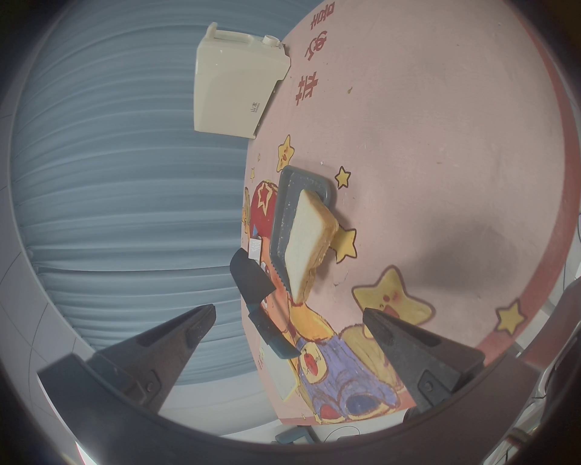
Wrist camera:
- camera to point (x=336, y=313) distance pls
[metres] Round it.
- approximately 0.15 metres
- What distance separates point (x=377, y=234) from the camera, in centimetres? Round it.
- approximately 11 centimetres
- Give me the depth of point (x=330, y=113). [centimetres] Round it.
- approximately 13 centimetres
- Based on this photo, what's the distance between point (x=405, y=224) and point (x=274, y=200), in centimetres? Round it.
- approximately 22 centimetres
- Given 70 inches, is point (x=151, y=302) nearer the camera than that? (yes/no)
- yes
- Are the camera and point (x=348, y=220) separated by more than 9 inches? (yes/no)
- no
